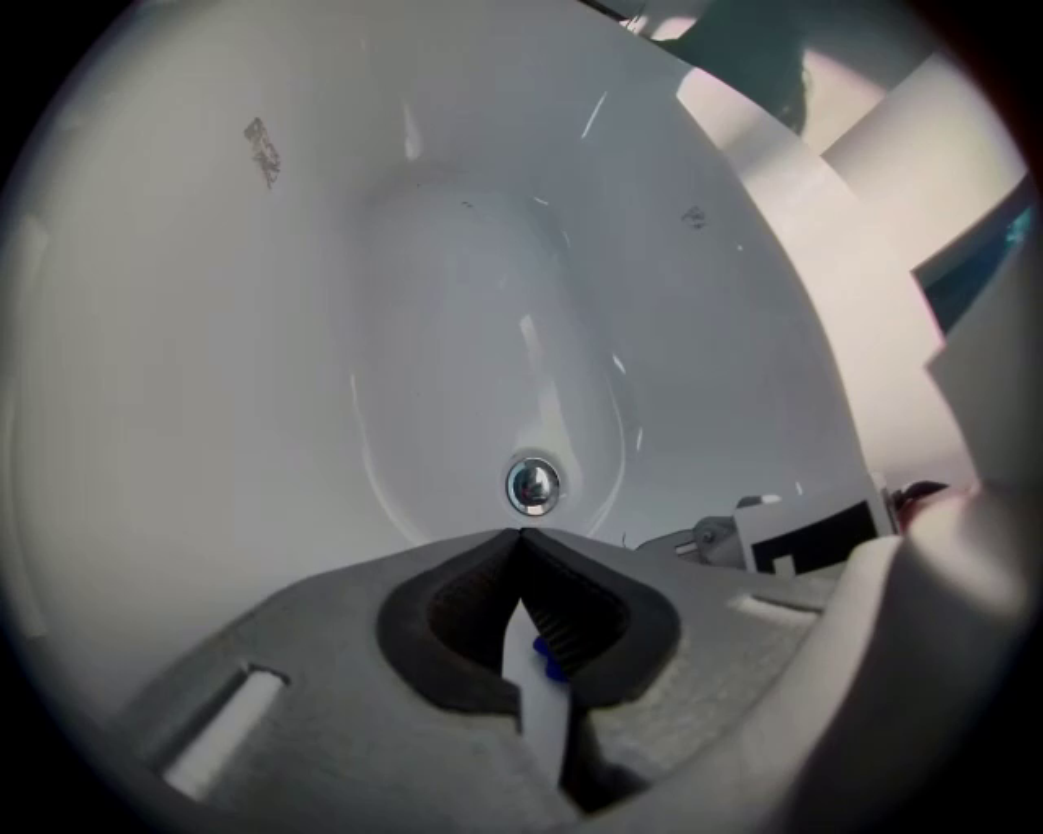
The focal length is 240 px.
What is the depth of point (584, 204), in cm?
39.4
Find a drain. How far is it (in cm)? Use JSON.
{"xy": [532, 484], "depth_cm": 28.4}
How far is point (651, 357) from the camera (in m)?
0.336
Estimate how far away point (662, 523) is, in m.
0.297
